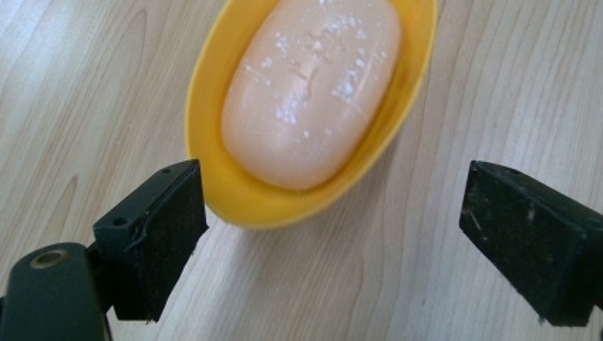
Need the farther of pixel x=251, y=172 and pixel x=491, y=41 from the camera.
Pixel x=491, y=41.

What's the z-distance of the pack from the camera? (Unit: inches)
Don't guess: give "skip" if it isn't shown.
skip

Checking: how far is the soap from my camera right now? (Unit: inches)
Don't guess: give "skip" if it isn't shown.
Approx. 4.9 inches.

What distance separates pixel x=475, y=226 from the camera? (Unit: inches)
Approx. 3.7 inches.

